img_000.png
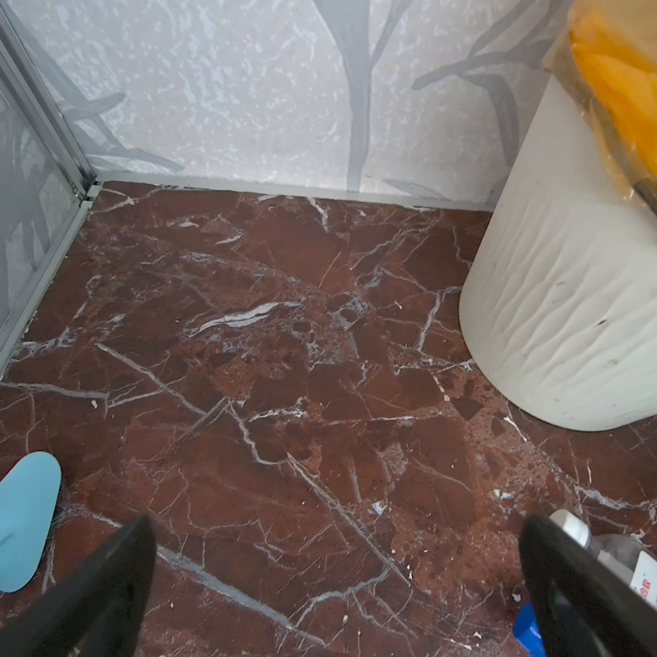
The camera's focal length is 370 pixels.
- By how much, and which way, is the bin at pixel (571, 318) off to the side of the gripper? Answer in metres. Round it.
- Maybe 0.17 m to the right.
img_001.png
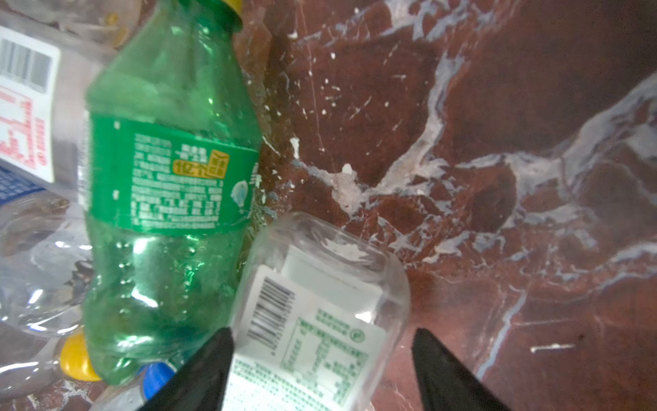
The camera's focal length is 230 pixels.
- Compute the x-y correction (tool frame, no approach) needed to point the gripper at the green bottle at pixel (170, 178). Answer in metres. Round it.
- It needs 0.05 m to the left and 0.06 m up.
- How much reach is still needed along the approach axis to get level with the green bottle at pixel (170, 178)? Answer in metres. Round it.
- 0.01 m forward.
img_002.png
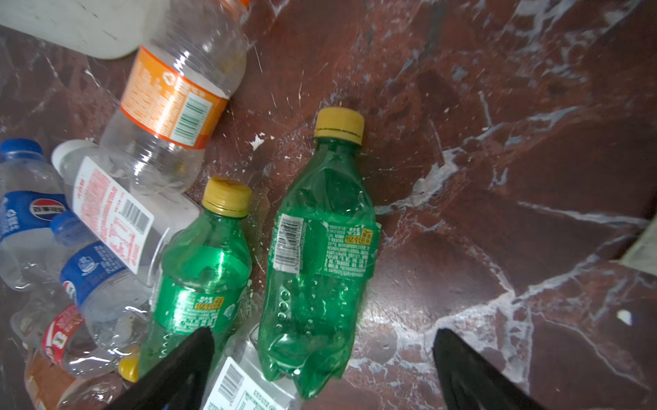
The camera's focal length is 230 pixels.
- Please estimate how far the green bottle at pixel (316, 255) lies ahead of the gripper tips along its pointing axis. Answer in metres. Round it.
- Close to 0.05 m.
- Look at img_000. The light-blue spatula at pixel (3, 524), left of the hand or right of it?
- Left for the light-blue spatula at pixel (3, 524).
